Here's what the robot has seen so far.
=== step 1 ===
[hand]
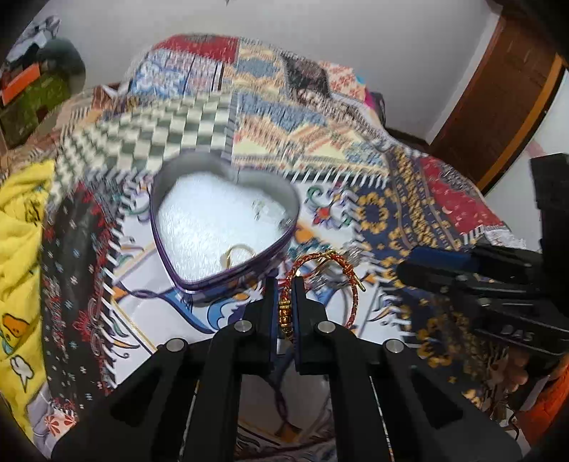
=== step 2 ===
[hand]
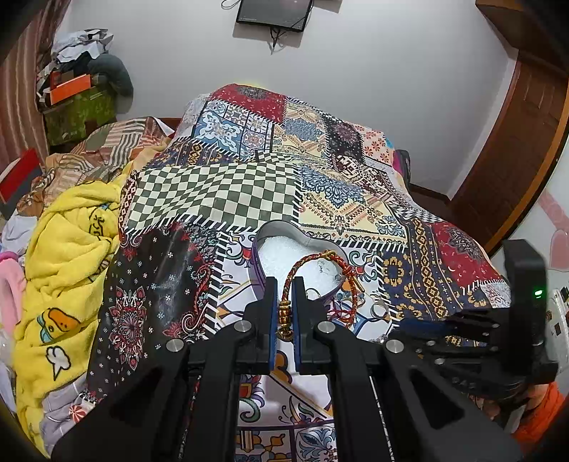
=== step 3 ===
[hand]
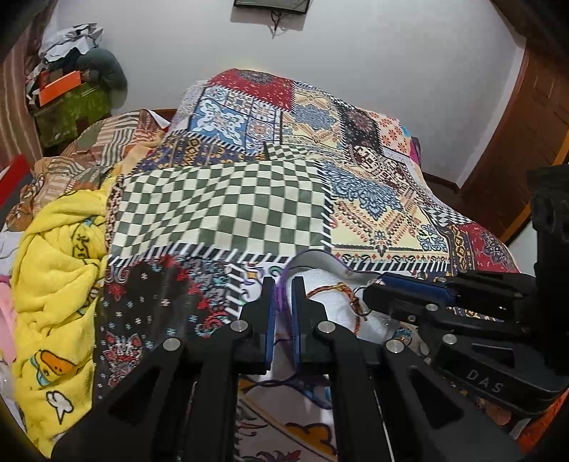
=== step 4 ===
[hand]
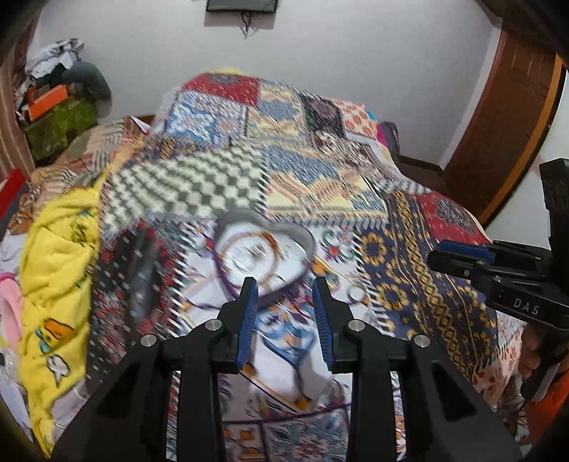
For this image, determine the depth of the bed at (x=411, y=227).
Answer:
About 0.295 m
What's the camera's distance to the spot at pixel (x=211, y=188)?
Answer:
About 0.254 m
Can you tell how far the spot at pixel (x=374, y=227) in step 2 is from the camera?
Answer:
About 0.295 m
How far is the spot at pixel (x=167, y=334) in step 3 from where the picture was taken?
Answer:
About 0.138 m
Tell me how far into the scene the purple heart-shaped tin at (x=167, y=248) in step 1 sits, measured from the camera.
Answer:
About 0.113 m
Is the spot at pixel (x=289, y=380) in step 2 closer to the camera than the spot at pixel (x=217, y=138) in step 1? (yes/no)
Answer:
Yes
